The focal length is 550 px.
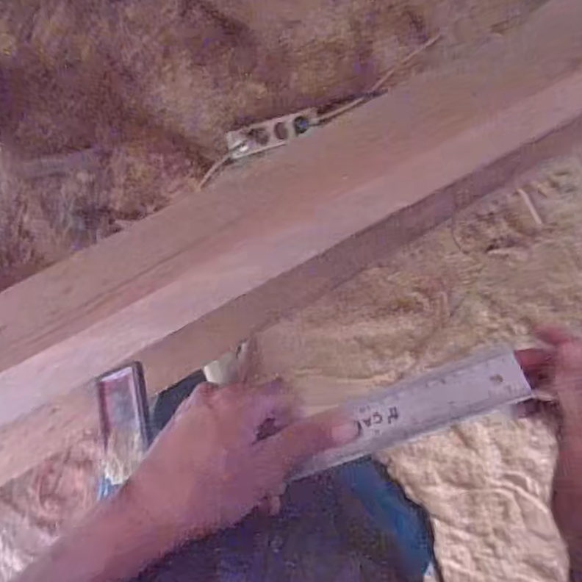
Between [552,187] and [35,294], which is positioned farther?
[552,187]

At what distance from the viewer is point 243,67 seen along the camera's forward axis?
112.1 cm

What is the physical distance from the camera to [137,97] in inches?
41.92

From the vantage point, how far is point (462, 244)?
1315 mm

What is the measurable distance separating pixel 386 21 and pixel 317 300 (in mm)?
627

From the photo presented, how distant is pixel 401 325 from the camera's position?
50.75 inches

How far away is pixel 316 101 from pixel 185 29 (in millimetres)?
298

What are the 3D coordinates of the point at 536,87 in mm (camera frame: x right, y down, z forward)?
(583, -483, 1300)

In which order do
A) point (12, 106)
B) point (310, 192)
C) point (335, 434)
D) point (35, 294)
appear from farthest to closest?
1. point (310, 192)
2. point (12, 106)
3. point (35, 294)
4. point (335, 434)

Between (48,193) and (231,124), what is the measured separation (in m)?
0.372

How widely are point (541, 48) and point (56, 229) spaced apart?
44.60 inches

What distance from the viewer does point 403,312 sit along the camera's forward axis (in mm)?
1291

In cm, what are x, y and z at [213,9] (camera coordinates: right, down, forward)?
(-15.4, -56.2, 109.3)

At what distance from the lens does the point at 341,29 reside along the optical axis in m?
1.144

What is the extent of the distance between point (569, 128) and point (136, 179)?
0.985 m

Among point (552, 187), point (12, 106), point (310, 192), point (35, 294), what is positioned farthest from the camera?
point (552, 187)

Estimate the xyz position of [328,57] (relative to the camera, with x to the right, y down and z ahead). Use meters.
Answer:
(0.078, -0.489, 1.150)

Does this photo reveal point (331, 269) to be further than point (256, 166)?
Yes

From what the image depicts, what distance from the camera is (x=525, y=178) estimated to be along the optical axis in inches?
51.50

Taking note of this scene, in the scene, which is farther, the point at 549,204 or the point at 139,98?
the point at 549,204

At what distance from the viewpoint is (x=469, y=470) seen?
1293mm

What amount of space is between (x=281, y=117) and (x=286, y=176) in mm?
118

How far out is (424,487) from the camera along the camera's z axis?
50.63 inches
